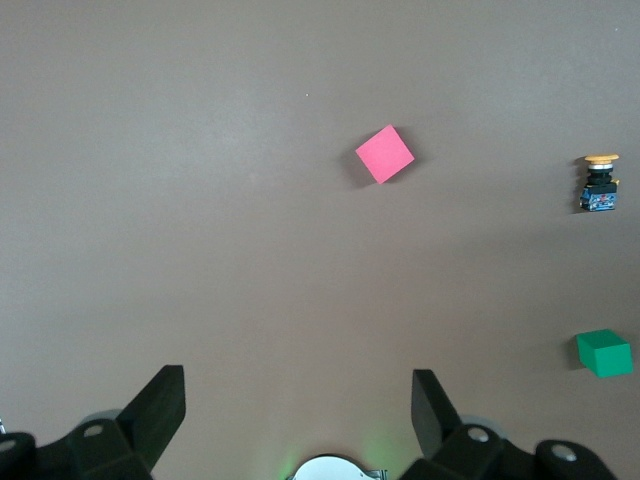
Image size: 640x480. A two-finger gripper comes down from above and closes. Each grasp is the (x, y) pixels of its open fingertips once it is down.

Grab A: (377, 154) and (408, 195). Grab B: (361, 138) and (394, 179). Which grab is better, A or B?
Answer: B

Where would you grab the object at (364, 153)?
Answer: [[361, 171], [406, 138]]

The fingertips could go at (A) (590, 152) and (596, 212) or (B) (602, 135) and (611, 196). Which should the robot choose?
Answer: A

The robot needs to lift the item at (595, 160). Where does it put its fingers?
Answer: [[566, 186], [624, 183]]

